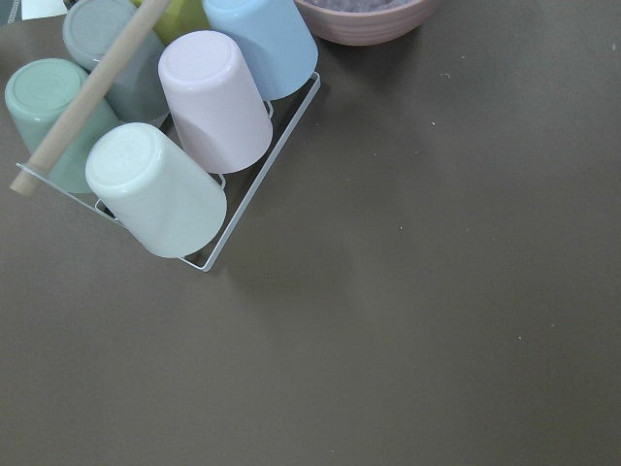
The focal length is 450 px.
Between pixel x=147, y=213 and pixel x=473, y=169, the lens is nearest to pixel x=147, y=213.
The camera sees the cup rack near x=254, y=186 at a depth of 44 centimetres.
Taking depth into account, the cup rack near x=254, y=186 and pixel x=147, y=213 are 16 centimetres apart.
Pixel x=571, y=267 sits 40 centimetres from the camera.
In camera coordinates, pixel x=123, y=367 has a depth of 41 centimetres.
